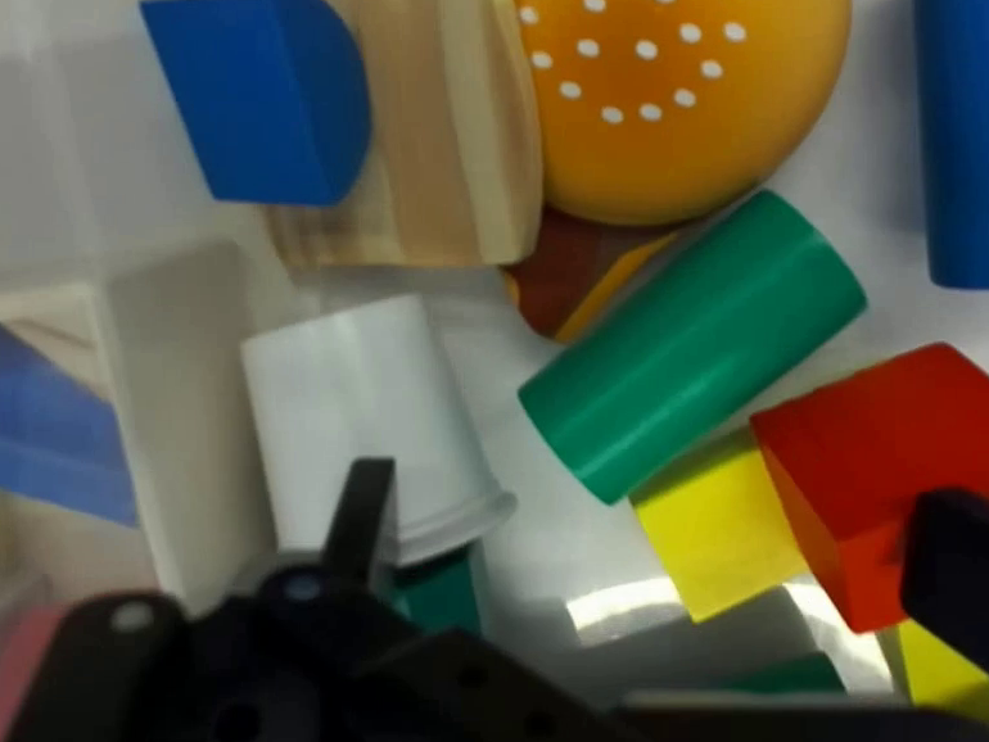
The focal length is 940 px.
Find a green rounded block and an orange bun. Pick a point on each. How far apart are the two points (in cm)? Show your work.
Green rounded block: at (757, 293), depth ≈ 16.1 cm
Orange bun: at (683, 8), depth ≈ 14.9 cm
Gap across the image ≈ 4.7 cm
Depth gap = 16.1 - 14.9 = 1.2 cm
Distance = √(gap across the image² + depth gap²) = √(4.7² + 1.2²) = 4.9 cm
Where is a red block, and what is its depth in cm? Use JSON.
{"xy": [917, 428], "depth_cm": 16.3}
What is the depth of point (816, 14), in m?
0.15
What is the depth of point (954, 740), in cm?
9.0
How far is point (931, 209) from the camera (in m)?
0.17
